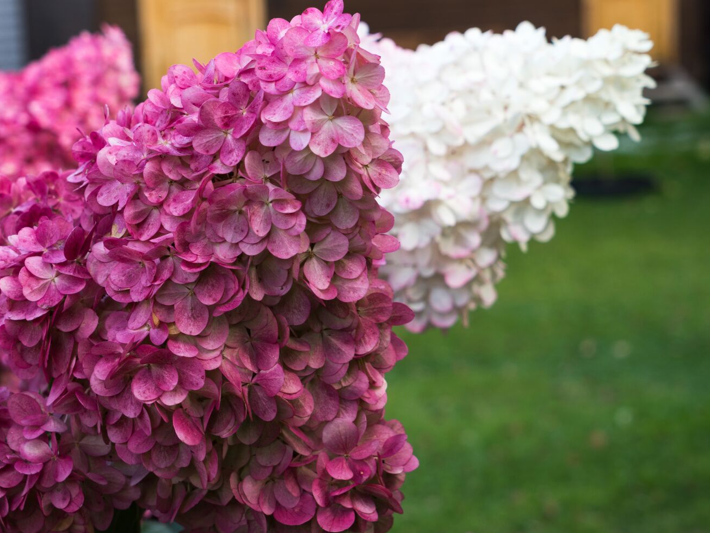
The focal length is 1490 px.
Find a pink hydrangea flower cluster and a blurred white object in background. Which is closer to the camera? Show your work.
Pink hydrangea flower cluster: at (41, 110), depth ≈ 95.6 cm
Blurred white object in background: at (495, 151), depth ≈ 74.0 cm
Comparison: 74.0 < 95.6
Closer: blurred white object in background
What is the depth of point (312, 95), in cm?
57.5
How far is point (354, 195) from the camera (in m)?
0.58
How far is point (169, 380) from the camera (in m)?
0.58
